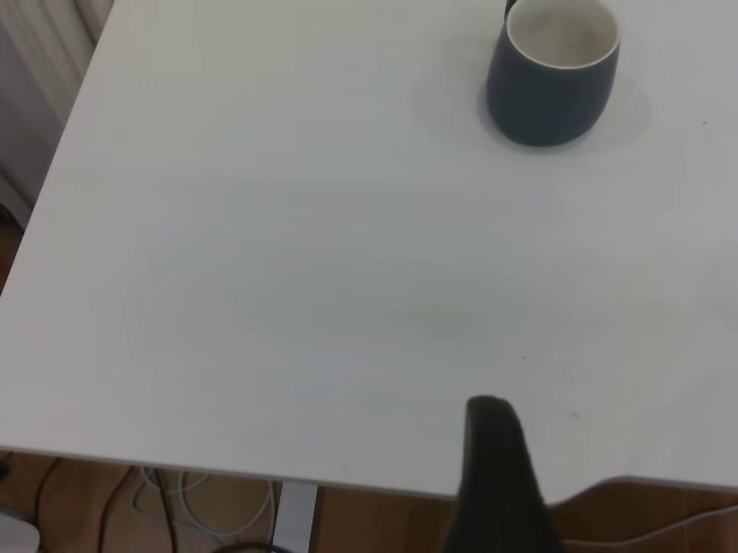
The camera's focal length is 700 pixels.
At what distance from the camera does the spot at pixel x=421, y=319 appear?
19.8 inches
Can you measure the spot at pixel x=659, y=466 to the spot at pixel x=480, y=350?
5.3 inches
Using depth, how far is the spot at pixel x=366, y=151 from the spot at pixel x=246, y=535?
48.7 inches
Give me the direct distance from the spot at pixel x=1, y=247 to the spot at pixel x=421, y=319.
51.7 inches
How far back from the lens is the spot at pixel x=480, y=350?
19.4 inches
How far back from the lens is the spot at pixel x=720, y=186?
21.3 inches
